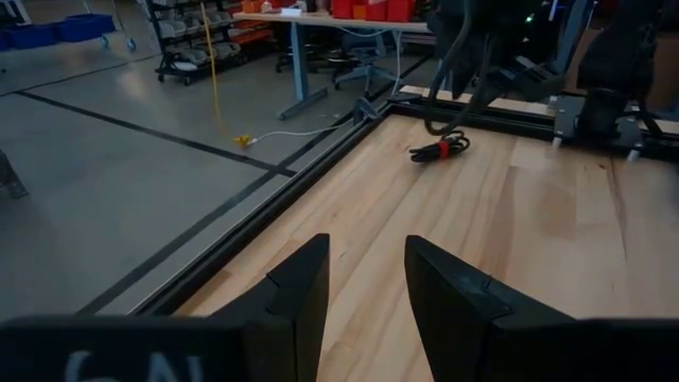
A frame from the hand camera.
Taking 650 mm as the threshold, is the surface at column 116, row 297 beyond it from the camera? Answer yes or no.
yes
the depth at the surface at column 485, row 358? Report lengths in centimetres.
6.1 cm
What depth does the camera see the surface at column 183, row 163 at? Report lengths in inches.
90.9 in
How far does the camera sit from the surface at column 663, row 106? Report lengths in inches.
68.7 in
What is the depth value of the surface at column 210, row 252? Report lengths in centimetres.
37.3 cm
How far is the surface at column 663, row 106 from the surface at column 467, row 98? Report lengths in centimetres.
169.9 cm
